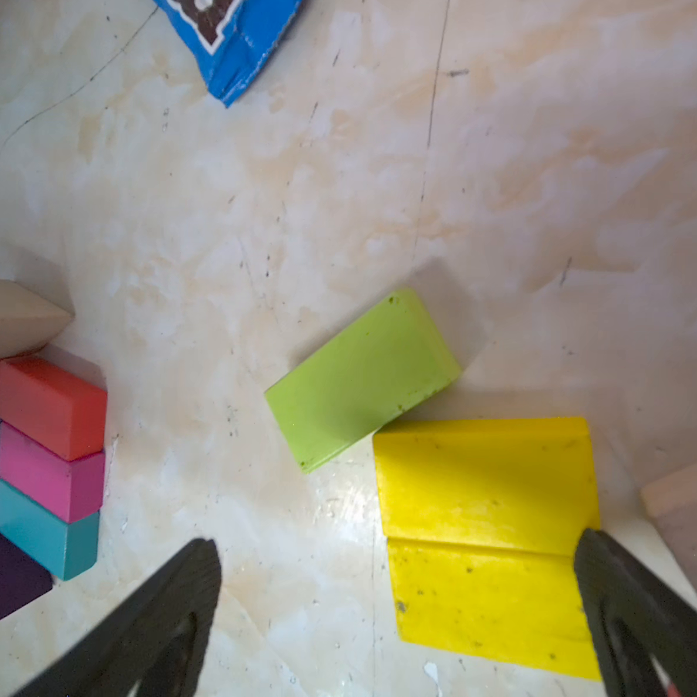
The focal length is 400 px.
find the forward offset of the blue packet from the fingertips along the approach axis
0.098m
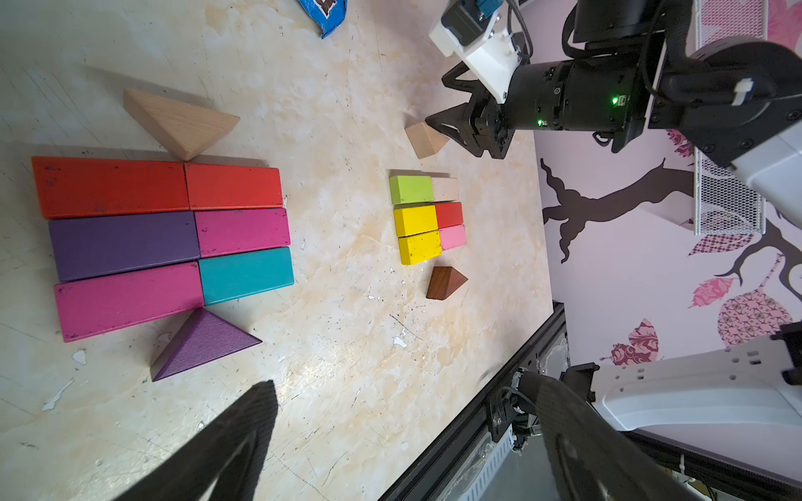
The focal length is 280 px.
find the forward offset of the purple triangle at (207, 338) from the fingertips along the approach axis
0.064m
